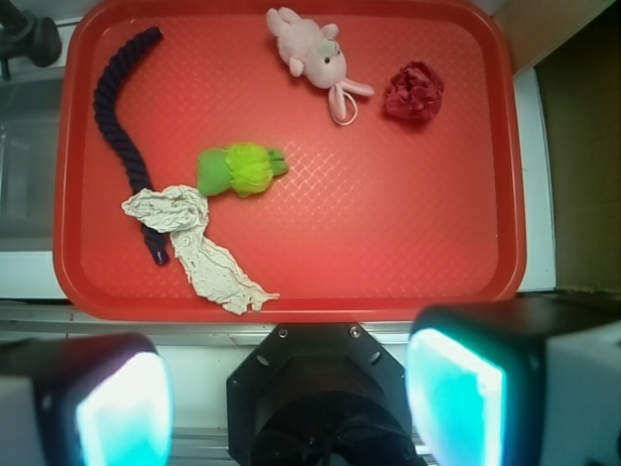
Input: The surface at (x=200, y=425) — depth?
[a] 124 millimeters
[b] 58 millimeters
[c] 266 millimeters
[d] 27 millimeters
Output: [c]
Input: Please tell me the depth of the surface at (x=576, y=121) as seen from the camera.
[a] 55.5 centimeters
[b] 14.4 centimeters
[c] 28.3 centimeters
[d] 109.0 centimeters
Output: [c]
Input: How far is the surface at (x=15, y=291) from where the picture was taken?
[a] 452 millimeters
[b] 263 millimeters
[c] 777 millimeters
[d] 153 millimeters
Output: [b]
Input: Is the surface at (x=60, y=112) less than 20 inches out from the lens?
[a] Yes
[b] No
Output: [a]
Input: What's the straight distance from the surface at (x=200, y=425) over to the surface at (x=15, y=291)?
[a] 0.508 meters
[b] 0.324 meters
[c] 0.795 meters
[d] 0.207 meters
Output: [d]
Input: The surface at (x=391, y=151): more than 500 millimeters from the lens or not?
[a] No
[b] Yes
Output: [a]
